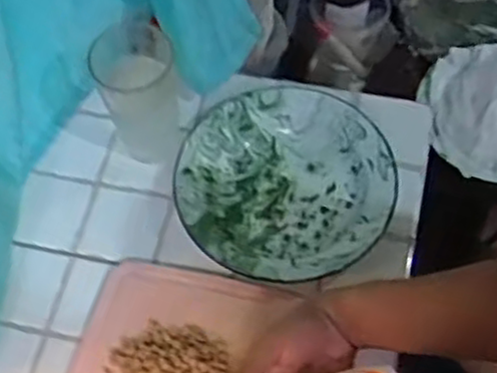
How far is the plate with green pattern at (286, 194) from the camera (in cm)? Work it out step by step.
Endpoints: (172, 183), (399, 183)
Physical size ≈ 22.7 cm
Size in the image = 399 - 172 = 227 px
Focal length ≈ 720 px
Distance = focal length × physical size / size in the image = 720 × 22.7 / 227 = 72.0 cm
